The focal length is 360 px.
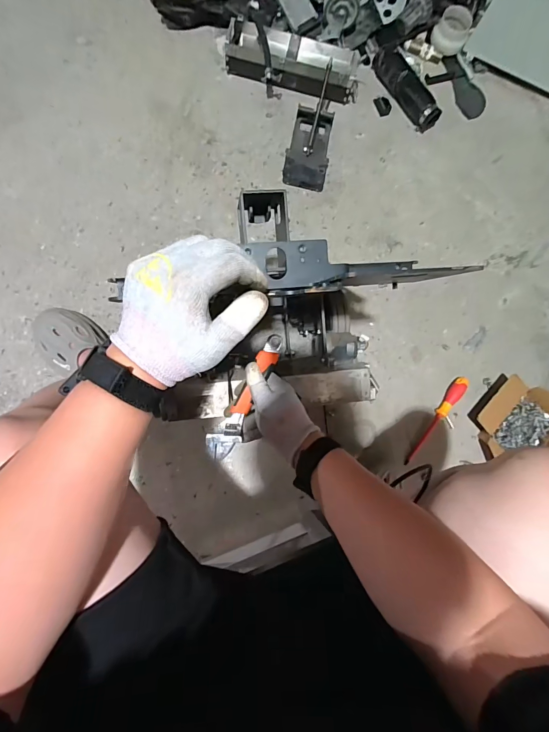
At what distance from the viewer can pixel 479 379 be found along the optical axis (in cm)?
90.7

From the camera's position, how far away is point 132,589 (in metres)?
0.333

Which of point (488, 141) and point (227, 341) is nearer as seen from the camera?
point (227, 341)

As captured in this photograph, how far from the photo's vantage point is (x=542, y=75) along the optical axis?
0.982 meters

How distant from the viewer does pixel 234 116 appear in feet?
3.169

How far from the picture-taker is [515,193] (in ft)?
3.240

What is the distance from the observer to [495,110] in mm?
1006

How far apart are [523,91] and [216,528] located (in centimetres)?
141.9

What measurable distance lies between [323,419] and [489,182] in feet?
2.598

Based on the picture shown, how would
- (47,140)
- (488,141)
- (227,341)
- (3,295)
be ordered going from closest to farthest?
1. (227,341)
2. (3,295)
3. (47,140)
4. (488,141)

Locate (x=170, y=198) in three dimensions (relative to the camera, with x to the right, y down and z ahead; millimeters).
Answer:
(-258, -416, 903)

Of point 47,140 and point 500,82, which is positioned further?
point 500,82

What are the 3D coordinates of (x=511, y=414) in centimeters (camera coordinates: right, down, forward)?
(56.5, 11.5, 86.3)

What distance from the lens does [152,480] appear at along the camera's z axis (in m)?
0.787

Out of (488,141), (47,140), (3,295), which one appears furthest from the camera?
(488,141)

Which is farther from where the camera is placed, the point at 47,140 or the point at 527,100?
the point at 527,100

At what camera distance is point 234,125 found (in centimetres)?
96.0

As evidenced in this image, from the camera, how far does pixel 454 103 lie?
998 mm

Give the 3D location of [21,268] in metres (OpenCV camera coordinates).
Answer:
(-0.584, -0.225, 0.834)

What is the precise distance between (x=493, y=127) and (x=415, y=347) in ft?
2.202

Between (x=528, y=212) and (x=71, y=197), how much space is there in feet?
3.865

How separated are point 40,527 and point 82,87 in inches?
44.04

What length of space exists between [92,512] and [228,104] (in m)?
1.072
